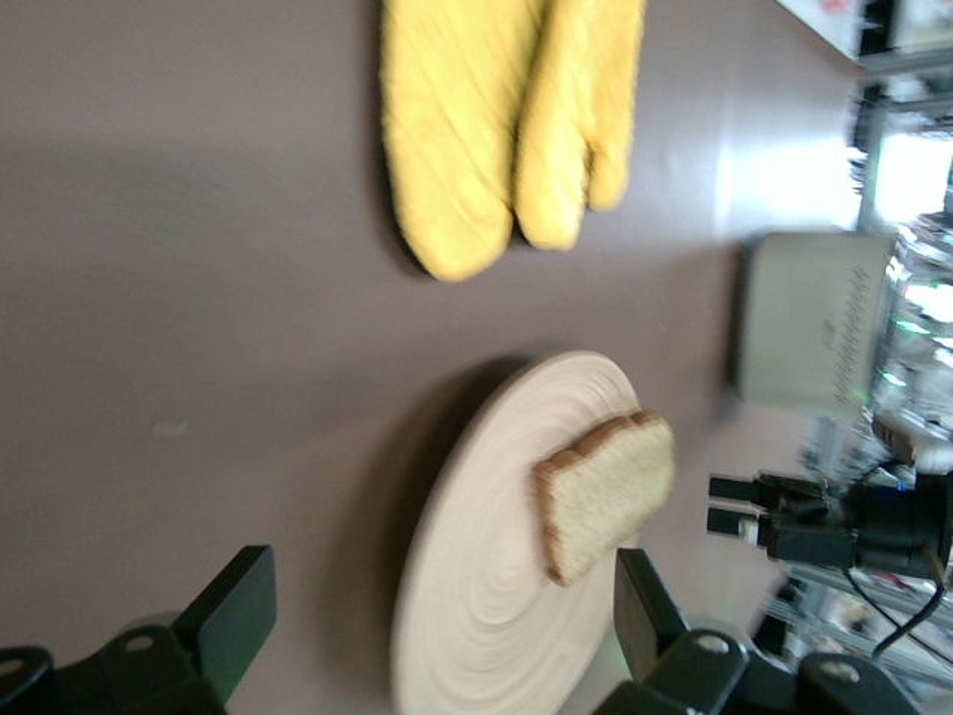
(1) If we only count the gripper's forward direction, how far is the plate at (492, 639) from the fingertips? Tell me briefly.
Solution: The plate at (492, 639): 0.245 m.
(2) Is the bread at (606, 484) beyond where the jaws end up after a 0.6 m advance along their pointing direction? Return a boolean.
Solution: false
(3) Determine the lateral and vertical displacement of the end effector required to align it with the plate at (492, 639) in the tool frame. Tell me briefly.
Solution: 0.018 m right and 0.163 m down, roughly.
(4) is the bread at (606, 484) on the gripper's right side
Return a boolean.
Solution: true
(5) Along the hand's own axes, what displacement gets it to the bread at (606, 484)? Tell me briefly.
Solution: You'd move 0.114 m right, 0.066 m down and 0.311 m forward.
